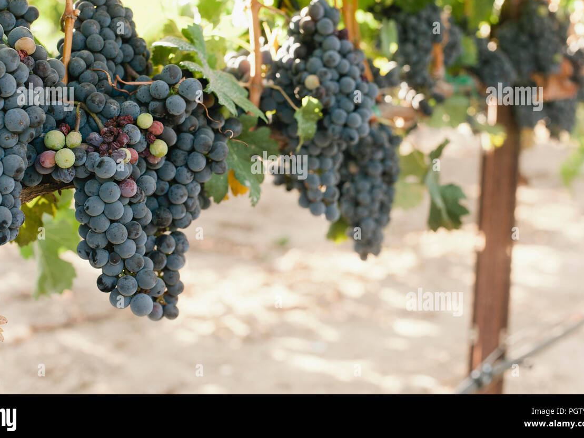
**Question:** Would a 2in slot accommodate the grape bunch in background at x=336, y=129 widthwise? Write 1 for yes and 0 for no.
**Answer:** 0

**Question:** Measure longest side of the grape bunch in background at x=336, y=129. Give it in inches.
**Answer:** 9.1

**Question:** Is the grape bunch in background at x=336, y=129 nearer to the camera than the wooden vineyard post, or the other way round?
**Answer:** grape bunch in background

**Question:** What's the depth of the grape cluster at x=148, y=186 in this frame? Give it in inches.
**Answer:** 22.6

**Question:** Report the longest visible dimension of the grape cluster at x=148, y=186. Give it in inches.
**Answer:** 7.0

